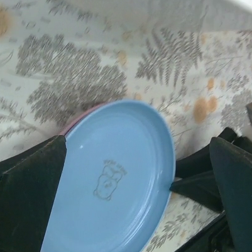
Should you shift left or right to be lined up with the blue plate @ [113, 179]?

Easy: left.

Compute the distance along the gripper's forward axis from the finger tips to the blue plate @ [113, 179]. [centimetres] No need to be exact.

4 centimetres from the fingertips.

